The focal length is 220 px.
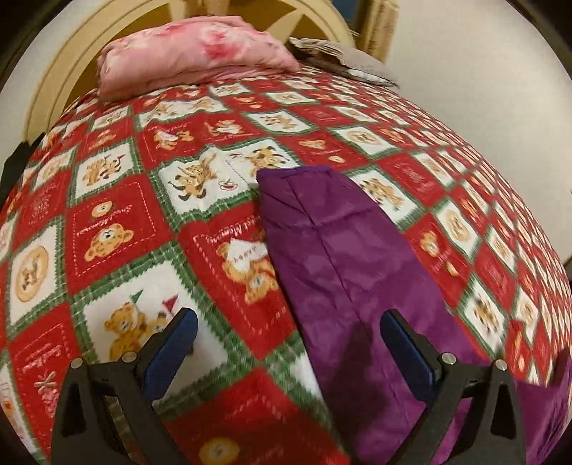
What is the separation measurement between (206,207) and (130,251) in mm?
64

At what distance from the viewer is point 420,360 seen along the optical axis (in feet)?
0.223

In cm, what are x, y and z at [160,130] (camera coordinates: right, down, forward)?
(-15.8, -14.6, 21.3)

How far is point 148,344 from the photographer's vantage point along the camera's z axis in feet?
0.229

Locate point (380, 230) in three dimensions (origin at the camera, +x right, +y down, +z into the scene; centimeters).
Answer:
(7.1, -1.4, 16.1)

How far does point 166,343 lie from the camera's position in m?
0.073

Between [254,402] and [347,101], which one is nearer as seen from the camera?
[254,402]

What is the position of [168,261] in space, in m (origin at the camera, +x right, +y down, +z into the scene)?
(-0.073, 0.008, 0.122)

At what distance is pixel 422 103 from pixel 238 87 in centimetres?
163.0

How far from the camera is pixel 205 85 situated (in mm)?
348

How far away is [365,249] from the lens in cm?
14.8

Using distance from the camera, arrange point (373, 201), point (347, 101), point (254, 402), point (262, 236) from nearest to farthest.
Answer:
point (254, 402) < point (262, 236) < point (373, 201) < point (347, 101)

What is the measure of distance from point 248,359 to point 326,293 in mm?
57

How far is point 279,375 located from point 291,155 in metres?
0.202

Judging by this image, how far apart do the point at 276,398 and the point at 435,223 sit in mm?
234

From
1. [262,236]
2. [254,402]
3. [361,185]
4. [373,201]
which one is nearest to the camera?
[254,402]

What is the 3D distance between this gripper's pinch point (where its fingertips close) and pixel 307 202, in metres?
0.076

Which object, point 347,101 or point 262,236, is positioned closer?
point 262,236

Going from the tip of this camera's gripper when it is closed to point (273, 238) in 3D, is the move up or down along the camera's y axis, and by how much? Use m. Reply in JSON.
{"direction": "up", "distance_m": 0.041}

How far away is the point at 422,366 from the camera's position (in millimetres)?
66

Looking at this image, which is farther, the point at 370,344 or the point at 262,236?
the point at 262,236

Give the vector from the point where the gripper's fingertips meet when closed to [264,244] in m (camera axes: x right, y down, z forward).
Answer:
(-0.016, -0.037, 0.014)

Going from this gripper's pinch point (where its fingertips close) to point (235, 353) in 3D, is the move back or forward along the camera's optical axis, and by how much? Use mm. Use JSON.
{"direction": "back", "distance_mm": 30}

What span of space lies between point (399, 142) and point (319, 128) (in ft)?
0.532

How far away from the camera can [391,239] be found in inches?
6.25

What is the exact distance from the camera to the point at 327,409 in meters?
0.091

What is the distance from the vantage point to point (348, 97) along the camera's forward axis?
450 mm
